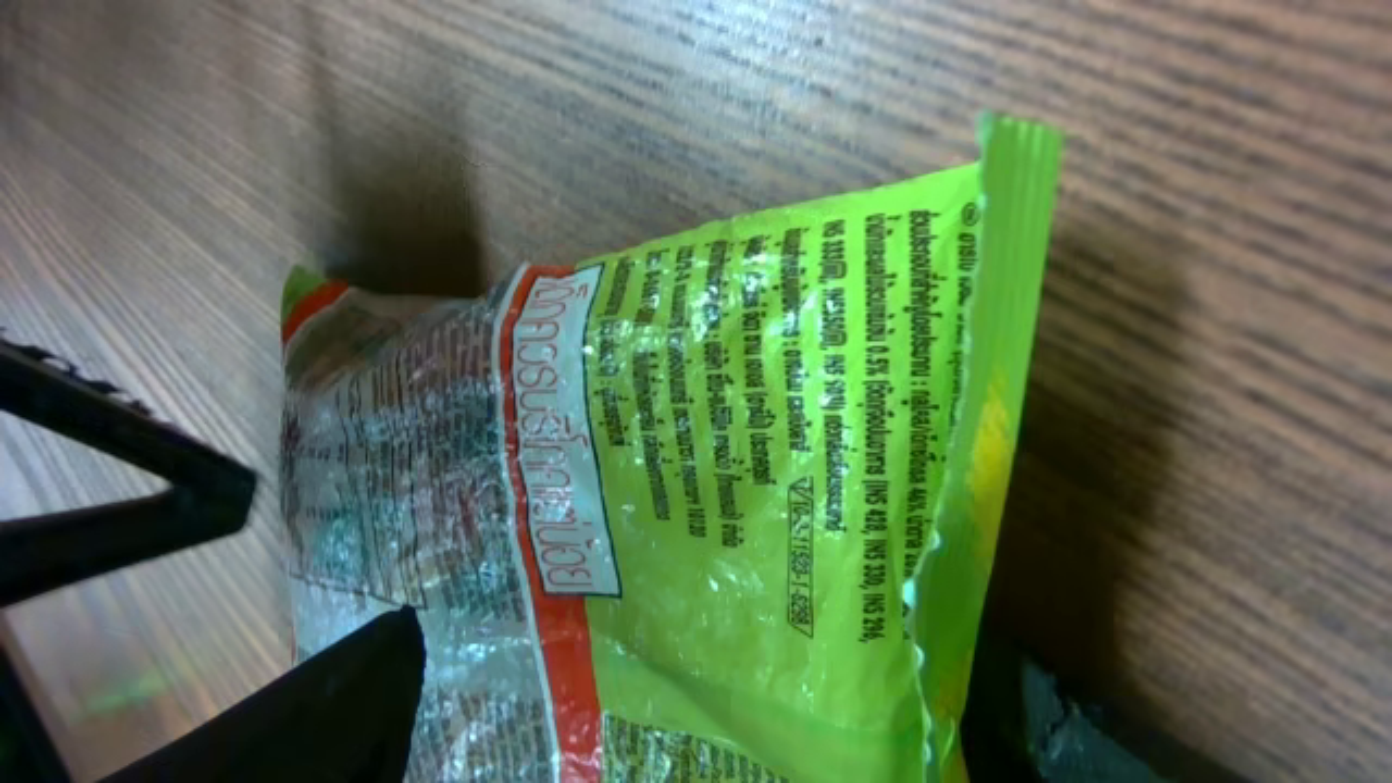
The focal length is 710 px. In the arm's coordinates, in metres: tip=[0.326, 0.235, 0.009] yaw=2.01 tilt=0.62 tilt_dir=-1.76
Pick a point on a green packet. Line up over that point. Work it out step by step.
Green packet: pixel (649, 460)
Where the gripper would land: (687, 648)
Gap right in the picture: about -0.003 m
Gap up in the picture: about 0.026 m
Picture right, in the arm's axes = (cos(yaw), sin(yaw)) = (cos(2.01), sin(2.01)) = (-0.425, 0.905)
Picture up, in the arm's axes = (-sin(yaw), cos(yaw)) = (-0.905, -0.425)
Move = gap right * picture right + gap up * picture up = -0.003 * (-0.425, 0.905) + 0.026 * (-0.905, -0.425) = (-0.022, -0.014) m
New position = tip + move = (0.326, 0.235) + (-0.022, -0.014) = (0.304, 0.221) m
Length of the move = sqrt((-0.022)^2 + (-0.014)^2) = 0.026 m
Lined up to begin with (within 0.02 m)? 0.026 >= 0.02, so no
